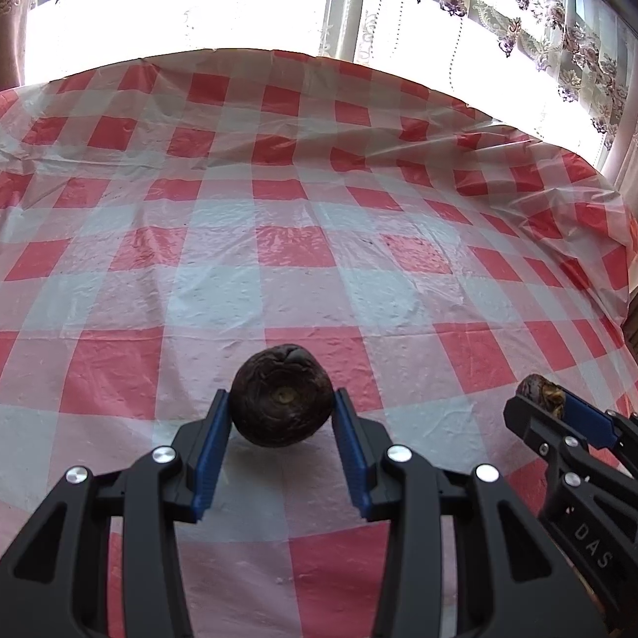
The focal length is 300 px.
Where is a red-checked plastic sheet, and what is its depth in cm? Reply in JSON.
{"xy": [100, 240], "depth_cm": 21.4}
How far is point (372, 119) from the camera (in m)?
0.382
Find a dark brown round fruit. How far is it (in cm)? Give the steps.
Position in the image: (282, 393)
Opposite edges: (263, 351), (296, 441)
Span in pixels = sqrt((296 - 263)^2 + (441 - 351)^2) = 96 px
Physical span: about 3.7 cm
Distance = focal length * physical span / span in pixels = 300 * 3.7 / 96 = 11.6 cm
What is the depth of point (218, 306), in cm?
17.7
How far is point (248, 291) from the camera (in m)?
0.188
